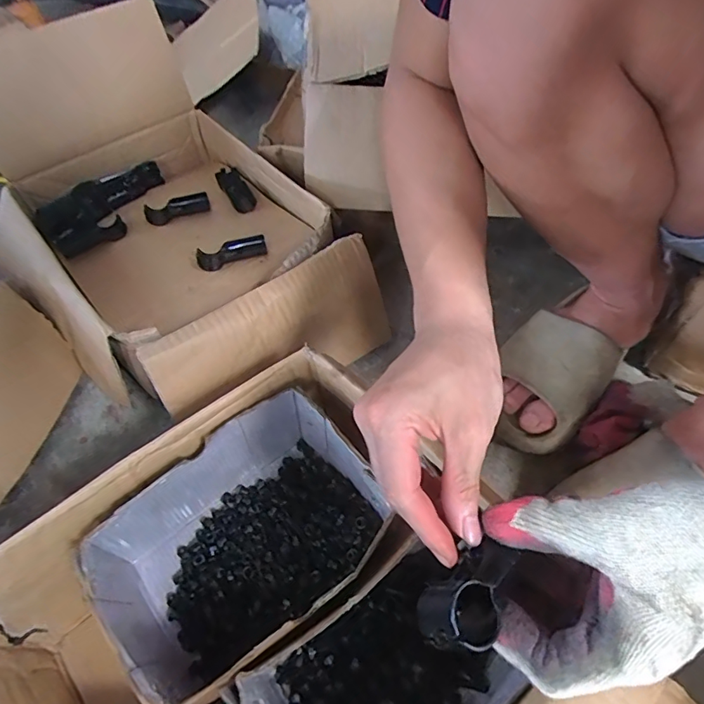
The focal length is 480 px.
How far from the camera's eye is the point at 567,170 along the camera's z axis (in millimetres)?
310

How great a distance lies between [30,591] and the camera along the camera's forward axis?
1.200 feet

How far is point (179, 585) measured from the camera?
414 mm

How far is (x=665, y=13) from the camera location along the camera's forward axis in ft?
0.752

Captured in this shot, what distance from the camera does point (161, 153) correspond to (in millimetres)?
698

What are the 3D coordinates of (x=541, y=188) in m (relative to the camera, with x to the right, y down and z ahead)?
(0.132, -0.114, 0.334)

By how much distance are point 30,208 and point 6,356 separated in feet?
0.763

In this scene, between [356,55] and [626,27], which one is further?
[356,55]

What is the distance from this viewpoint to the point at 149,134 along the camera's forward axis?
2.202 feet

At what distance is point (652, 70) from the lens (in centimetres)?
25.6

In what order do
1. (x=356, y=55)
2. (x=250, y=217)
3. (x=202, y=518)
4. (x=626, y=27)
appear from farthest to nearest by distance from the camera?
(x=250, y=217) > (x=356, y=55) > (x=202, y=518) > (x=626, y=27)

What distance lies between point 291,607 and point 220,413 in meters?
0.165

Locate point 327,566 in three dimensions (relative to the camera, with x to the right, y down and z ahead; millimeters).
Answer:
(-20, 177, 394)

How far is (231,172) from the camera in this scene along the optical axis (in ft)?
2.196

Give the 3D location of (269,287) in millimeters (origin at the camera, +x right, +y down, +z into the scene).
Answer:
(-82, -64, 473)

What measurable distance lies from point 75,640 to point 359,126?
1.916 feet

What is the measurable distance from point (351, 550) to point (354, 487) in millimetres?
58

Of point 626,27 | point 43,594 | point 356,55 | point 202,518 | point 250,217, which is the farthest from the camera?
point 250,217

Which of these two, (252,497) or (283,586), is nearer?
(283,586)

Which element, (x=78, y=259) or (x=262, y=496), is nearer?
(x=262, y=496)

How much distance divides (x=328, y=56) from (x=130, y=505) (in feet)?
1.727

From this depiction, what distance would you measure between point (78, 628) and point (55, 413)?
0.237 m

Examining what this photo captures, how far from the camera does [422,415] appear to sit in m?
0.259
